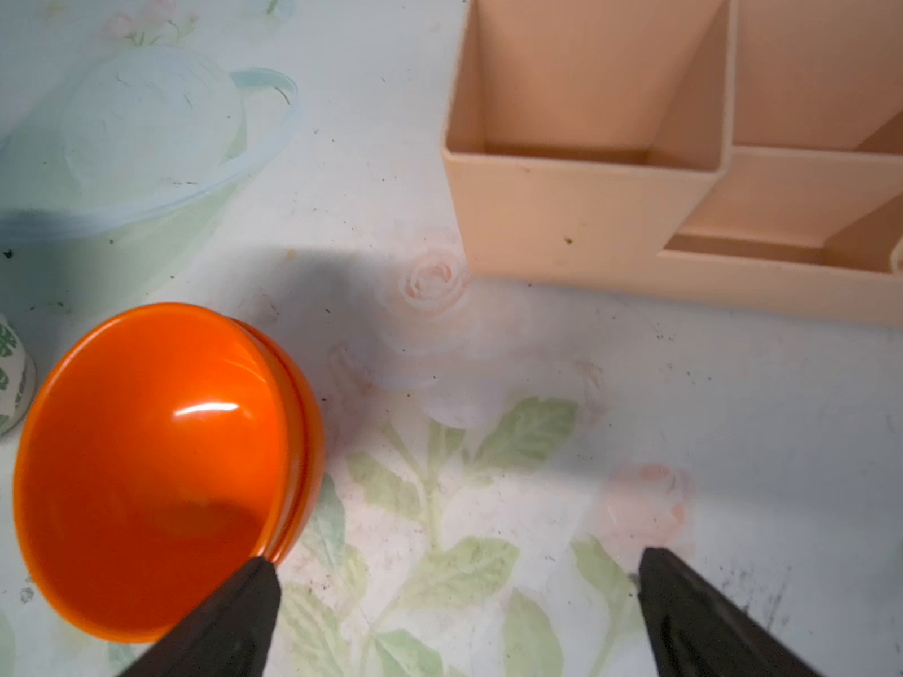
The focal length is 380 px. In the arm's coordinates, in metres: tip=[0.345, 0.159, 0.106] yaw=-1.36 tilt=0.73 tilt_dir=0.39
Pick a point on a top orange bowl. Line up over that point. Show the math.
Top orange bowl: at (151, 473)
Spot straight below the gripper: (476, 507)
Error right in the image ~ -0.149 m
Error up in the image ~ 0.015 m
Image right, in the arm's axes = (cos(yaw), sin(yaw)) = (cos(-1.36), sin(-1.36)) = (0.209, -0.978)
Image up, in the arm's axes = (-sin(yaw), cos(yaw)) = (0.978, 0.209)
Move = error right * image right + error up * image up = -0.149 * (0.209, -0.978) + 0.015 * (0.978, 0.209) = (-0.016, 0.149) m
New position = tip + move = (0.345, 0.159) + (-0.016, 0.149) = (0.329, 0.308) m
Distance to move = sqrt((-0.016)**2 + 0.149**2) = 0.150 m
Lined up to begin with (within 0.02 m)? 0.150 >= 0.02, so no
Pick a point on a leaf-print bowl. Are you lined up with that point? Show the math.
Leaf-print bowl: at (0, 386)
Spot straight below the gripper: (476, 507)
Error right in the image ~ -0.266 m
Error up in the image ~ 0.056 m
Image right, in the arm's axes = (cos(yaw), sin(yaw)) = (cos(-1.36), sin(-1.36)) = (0.209, -0.978)
Image up, in the arm's axes = (-sin(yaw), cos(yaw)) = (0.978, 0.209)
Move = error right * image right + error up * image up = -0.266 * (0.209, -0.978) + 0.056 * (0.978, 0.209) = (-0.001, 0.272) m
New position = tip + move = (0.345, 0.159) + (-0.001, 0.272) = (0.344, 0.431) m
Distance to move = sqrt((-0.001)**2 + 0.272**2) = 0.272 m
Lined up (within 0.02 m)? 0.272 >= 0.02, so no
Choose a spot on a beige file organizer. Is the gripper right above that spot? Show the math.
Beige file organizer: at (783, 210)
Spot straight below the gripper: (476, 507)
Error right in the image ~ 0.137 m
Error up in the image ~ 0.121 m
Image right, in the arm's axes = (cos(yaw), sin(yaw)) = (cos(-1.36), sin(-1.36)) = (0.209, -0.978)
Image up, in the arm's axes = (-sin(yaw), cos(yaw)) = (0.978, 0.209)
Move = error right * image right + error up * image up = 0.137 * (0.209, -0.978) + 0.121 * (0.978, 0.209) = (0.147, -0.109) m
New position = tip + move = (0.345, 0.159) + (0.147, -0.109) = (0.492, 0.050) m
Distance to move = sqrt(0.147**2 + (-0.109)**2) = 0.183 m
Lined up (within 0.02 m)? 0.183 >= 0.02, so no
